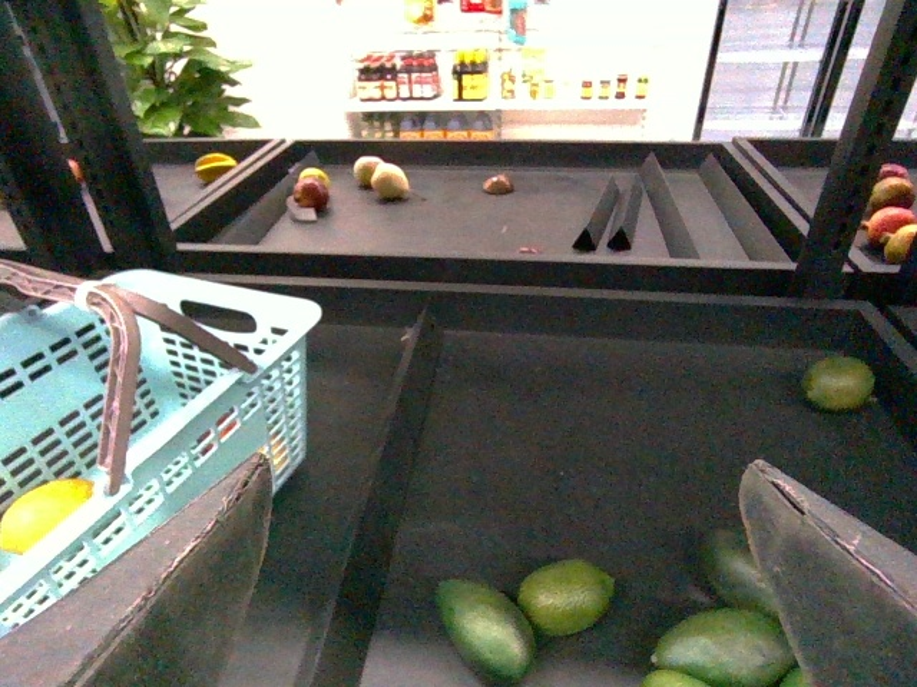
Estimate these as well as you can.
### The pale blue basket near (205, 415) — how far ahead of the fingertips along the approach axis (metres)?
0.263 m

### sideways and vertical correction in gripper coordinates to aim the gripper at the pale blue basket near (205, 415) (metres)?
Left: 0.196 m; down: 0.183 m

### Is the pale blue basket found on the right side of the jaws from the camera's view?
No

